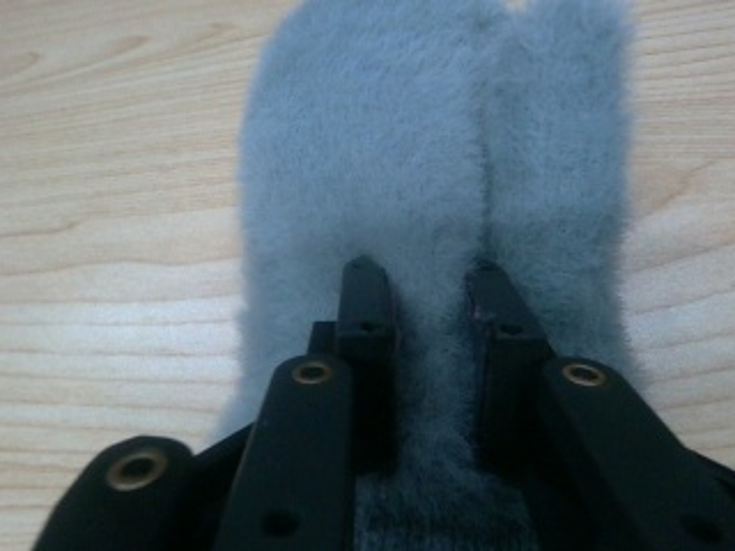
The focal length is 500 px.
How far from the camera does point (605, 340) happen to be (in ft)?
0.32

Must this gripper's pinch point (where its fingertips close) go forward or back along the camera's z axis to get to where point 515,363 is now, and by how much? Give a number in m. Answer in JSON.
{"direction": "back", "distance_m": 0.037}

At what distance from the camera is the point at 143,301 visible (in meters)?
0.14

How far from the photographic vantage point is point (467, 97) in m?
0.13

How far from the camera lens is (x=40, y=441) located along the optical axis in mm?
127

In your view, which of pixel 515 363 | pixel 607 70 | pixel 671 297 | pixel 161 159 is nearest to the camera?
pixel 515 363

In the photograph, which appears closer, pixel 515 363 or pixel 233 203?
pixel 515 363

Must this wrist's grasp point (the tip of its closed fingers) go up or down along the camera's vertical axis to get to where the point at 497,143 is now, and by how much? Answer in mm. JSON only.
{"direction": "up", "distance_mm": 39}

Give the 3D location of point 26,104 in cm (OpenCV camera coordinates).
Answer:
(-13.7, -6.9, 20.0)

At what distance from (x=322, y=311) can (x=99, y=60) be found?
17.2cm

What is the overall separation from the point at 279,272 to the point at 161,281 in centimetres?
4.8

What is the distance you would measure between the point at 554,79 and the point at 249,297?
0.338 feet

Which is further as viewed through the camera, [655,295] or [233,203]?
[233,203]

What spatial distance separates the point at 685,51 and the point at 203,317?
0.551ft

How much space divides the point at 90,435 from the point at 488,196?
0.12 m

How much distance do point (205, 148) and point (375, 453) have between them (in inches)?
5.08

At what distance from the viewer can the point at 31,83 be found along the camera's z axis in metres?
0.21

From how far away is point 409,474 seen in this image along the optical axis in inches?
3.36

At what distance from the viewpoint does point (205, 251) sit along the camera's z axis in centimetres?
14.9

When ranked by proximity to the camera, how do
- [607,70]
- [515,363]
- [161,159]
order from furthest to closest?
1. [161,159]
2. [607,70]
3. [515,363]

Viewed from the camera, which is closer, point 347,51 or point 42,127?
point 347,51

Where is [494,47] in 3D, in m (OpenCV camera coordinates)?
(0.037, -0.066, 0.143)

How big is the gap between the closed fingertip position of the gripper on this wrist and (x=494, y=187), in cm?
3.4

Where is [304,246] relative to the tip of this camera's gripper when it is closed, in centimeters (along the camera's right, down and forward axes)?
(-2.4, -1.3, 0.8)

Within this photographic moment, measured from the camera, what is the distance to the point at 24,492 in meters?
0.12

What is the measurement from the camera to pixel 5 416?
5.22 inches

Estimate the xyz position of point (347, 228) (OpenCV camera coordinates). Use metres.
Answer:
(-0.005, -0.011, 0.119)
